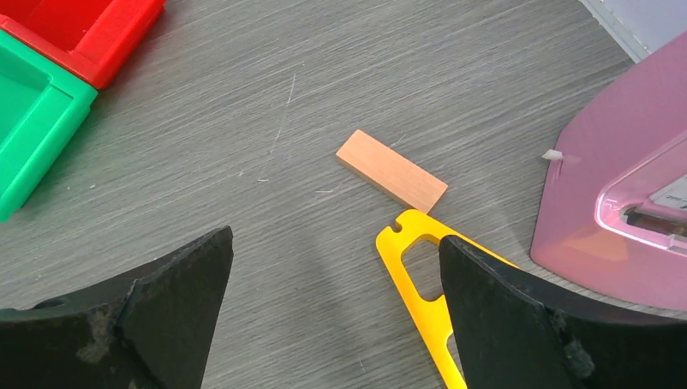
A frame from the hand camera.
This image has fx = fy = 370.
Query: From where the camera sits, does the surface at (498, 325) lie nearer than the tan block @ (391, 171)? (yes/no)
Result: yes
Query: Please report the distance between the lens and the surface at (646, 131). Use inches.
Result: ~6.2 inches
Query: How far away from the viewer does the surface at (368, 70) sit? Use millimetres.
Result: ~296 millimetres
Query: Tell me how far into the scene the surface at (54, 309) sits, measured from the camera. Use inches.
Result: ~2.7 inches
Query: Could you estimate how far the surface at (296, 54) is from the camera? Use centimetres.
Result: ~31.3 centimetres
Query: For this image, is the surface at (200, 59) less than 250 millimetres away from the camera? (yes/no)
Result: no
